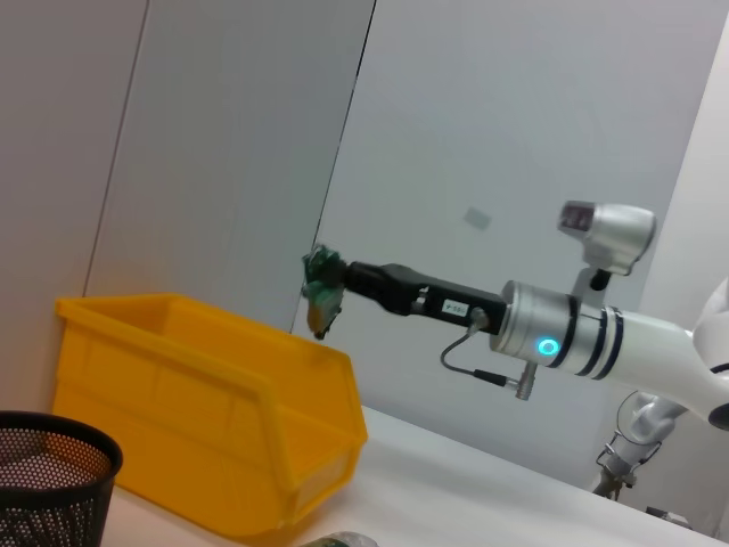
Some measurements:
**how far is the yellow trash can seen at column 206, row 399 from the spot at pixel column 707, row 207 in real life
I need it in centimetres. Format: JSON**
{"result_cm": 231.9}

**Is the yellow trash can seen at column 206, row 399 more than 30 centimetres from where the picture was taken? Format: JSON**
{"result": true}

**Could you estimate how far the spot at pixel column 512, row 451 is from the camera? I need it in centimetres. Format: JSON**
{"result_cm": 83.8}

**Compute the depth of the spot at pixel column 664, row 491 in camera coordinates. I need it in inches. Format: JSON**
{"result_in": 97.6}

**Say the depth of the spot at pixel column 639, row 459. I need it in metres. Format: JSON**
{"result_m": 1.945}

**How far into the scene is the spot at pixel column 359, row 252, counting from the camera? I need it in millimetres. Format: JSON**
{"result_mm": 887}

